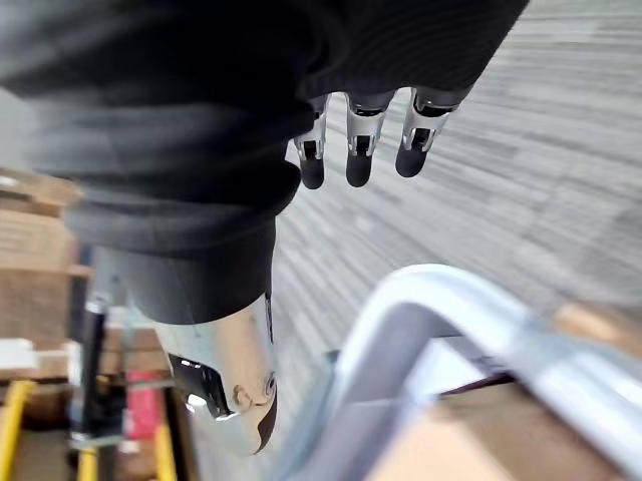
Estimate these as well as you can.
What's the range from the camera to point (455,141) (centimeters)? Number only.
76.9
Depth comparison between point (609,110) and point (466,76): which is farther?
point (609,110)
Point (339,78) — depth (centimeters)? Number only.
7.0
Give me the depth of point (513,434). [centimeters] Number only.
16.7
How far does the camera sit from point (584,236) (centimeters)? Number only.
54.1
